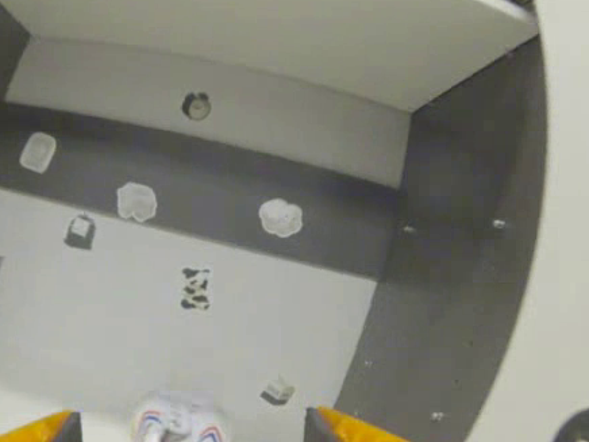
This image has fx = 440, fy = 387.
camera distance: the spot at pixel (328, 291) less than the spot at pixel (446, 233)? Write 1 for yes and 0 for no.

0

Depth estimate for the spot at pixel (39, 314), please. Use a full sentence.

The spot at pixel (39, 314) lies at roughly 43.9 centimetres from the camera.

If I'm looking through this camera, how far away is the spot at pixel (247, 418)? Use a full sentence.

From the viewpoint of this photo, the spot at pixel (247, 418) is 46.7 centimetres away.

